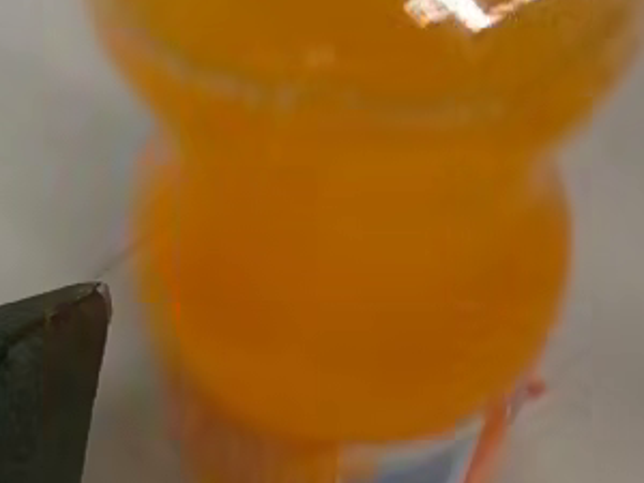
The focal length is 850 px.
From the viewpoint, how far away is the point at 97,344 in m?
0.098

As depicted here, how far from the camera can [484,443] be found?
0.133 m

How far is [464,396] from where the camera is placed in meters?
0.127

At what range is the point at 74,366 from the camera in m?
0.088

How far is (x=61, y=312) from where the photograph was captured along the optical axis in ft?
0.285

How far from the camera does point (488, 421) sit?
0.132m
